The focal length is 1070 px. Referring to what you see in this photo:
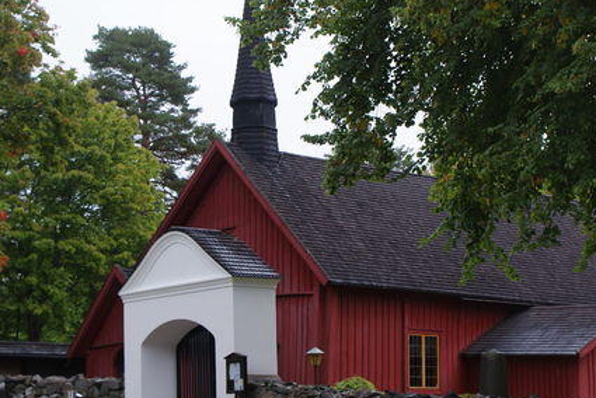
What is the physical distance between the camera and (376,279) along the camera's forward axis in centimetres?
2403

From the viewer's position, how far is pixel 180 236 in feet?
79.9

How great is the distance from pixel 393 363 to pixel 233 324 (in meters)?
4.29

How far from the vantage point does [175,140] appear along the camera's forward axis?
58196 mm

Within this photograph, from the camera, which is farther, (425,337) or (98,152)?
(98,152)

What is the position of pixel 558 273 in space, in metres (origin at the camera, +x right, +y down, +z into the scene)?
(7.35, 2.12, 29.99)

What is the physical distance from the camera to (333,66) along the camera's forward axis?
59.2ft

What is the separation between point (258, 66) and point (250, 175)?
633 centimetres

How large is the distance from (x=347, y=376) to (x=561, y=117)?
10666 millimetres

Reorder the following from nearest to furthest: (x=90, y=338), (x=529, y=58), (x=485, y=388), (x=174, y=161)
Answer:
(x=529, y=58) → (x=485, y=388) → (x=90, y=338) → (x=174, y=161)

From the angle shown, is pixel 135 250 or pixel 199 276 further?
pixel 135 250

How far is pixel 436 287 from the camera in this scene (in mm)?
25105

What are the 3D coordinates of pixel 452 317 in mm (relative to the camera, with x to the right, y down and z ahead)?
(3769, 2896, 26007)

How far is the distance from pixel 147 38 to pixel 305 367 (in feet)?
133

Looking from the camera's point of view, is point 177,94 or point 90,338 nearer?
point 90,338

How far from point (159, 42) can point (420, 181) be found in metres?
33.5

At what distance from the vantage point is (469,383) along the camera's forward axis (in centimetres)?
2630

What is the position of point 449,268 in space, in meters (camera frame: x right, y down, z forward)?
(3.77, 1.73, 26.48)

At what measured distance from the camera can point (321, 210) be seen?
84.2 ft

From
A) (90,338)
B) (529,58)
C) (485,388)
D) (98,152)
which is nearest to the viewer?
(529,58)

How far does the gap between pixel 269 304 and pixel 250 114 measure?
18.3ft

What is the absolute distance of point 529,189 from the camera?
52.1 feet

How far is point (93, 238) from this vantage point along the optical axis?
40783 millimetres
